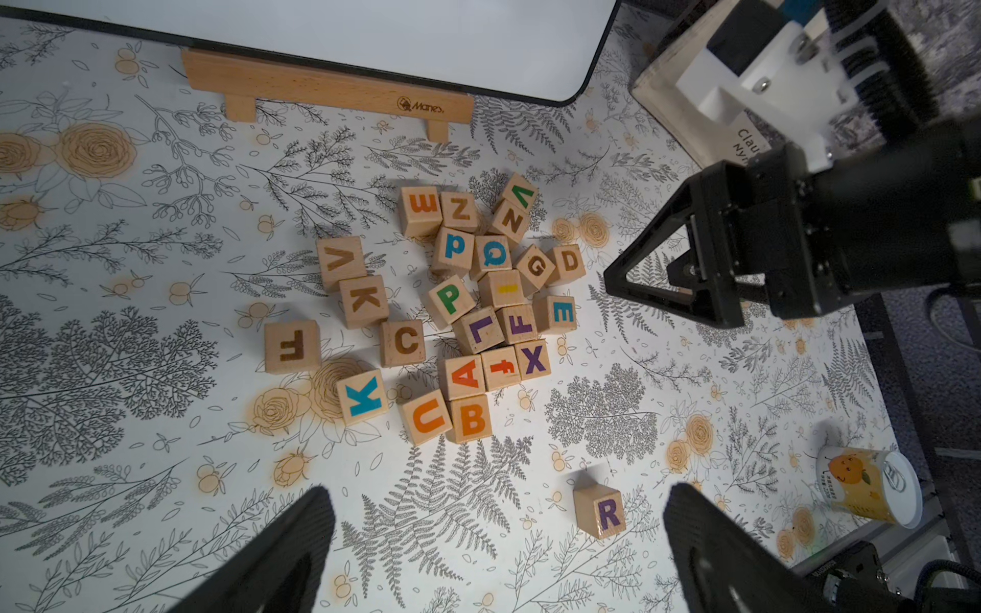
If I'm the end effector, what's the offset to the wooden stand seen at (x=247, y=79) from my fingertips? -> 0.166 m to the left, 0.110 m up and 0.206 m forward, relative to the hand.
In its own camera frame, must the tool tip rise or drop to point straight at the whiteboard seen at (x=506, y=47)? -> The answer is up.
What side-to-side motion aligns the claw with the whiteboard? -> I'd say 0.009 m to the right.
